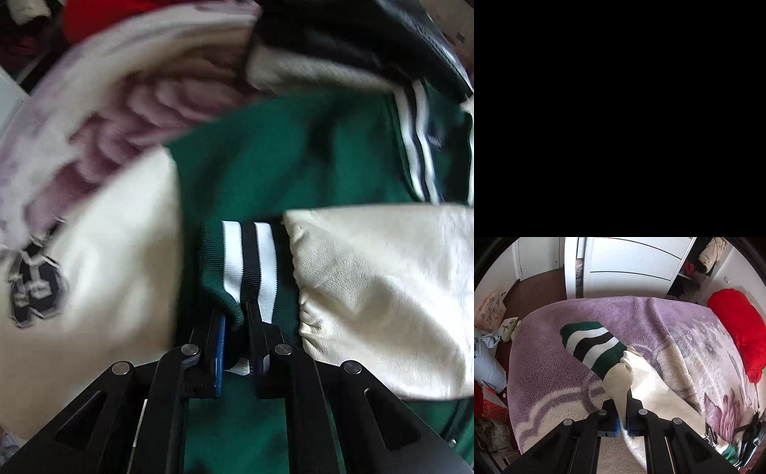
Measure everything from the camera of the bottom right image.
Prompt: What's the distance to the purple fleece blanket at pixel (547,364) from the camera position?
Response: Approximately 18.5 centimeters.

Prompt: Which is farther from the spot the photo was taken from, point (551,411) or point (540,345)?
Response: Point (540,345) is the farther one.

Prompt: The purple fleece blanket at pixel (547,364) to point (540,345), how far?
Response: Close to 5.4 centimeters.

